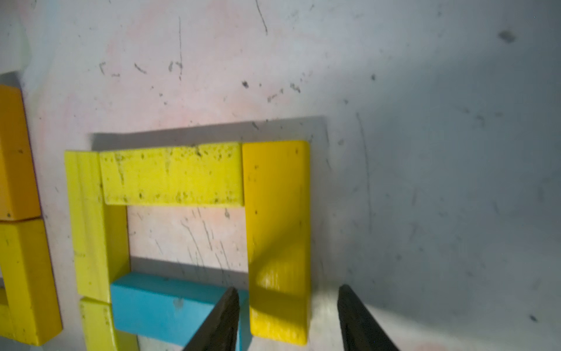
### Along the optical axis, what's the offset from the yellow block at 276,227 to the teal block at 169,303? Reply in plain English.
How much farther the teal block at 169,303 is than the yellow block at 276,227 from the camera: 2.0 cm.

### I want the one farther from the camera, the spot at pixel 195,68 or the spot at pixel 463,223. Reply in plain English.
Of the pair the spot at pixel 195,68 and the spot at pixel 463,223, the one farther out is the spot at pixel 195,68.

### checking depth order, the spot at pixel 182,220 or the spot at pixel 500,196 nearer the camera? Reply in plain English.
The spot at pixel 182,220 and the spot at pixel 500,196 differ in depth, and the closer of them is the spot at pixel 500,196.

### camera distance: the spot at pixel 183,315 less than the spot at pixel 377,130?
no

### Tell me if the yellow top bar at 171,175 is nearer to the camera than 6 cm.
no

